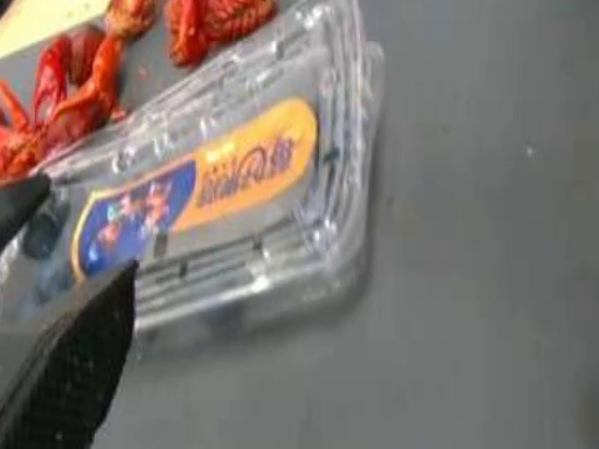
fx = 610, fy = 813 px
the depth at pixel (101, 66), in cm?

From the lens, pixel (101, 66) is about 39.6 cm away.

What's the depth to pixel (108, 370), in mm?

Measured from the camera, pixel (108, 370) is 110 mm away.

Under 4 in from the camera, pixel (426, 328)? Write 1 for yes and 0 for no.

0

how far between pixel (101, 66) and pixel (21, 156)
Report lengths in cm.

distance from pixel (101, 66) to pixel (21, 156) is roughly 6.9 cm

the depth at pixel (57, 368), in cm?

From the lens, pixel (57, 368) is about 9.2 cm away.

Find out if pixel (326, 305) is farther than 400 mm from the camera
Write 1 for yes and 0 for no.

0

